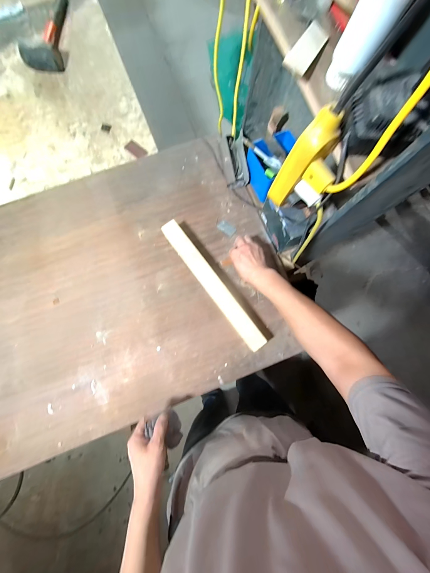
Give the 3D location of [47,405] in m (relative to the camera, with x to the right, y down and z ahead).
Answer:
(-0.415, 0.296, 0.556)

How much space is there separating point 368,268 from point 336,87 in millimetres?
1502

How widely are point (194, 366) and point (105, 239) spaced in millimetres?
431

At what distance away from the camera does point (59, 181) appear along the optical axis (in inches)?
28.14

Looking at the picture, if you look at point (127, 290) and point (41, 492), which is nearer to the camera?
point (127, 290)

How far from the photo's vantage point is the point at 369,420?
0.28m

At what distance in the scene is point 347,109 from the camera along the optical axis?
291 millimetres

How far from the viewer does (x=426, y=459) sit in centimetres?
22.1

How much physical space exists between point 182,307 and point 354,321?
4.617 feet

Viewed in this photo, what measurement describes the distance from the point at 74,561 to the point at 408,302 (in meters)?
2.61

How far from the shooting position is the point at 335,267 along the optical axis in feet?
5.05

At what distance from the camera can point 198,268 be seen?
578mm

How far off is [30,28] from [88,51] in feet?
0.84

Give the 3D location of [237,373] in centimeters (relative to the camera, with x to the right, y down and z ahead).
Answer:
(5.7, 22.5, 58.0)

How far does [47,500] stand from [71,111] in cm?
197.3

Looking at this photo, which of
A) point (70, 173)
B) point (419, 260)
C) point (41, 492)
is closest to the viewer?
point (70, 173)

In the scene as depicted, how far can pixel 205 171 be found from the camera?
2.236 feet

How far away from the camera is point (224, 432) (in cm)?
54.9

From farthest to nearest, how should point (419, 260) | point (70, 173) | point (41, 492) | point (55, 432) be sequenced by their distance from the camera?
point (419, 260) → point (41, 492) → point (70, 173) → point (55, 432)

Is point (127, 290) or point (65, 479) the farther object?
point (65, 479)

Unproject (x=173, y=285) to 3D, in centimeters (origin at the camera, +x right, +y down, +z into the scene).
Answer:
(-11.3, -0.2, 61.1)

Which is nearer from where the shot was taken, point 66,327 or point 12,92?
point 66,327

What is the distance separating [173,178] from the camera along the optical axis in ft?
2.23
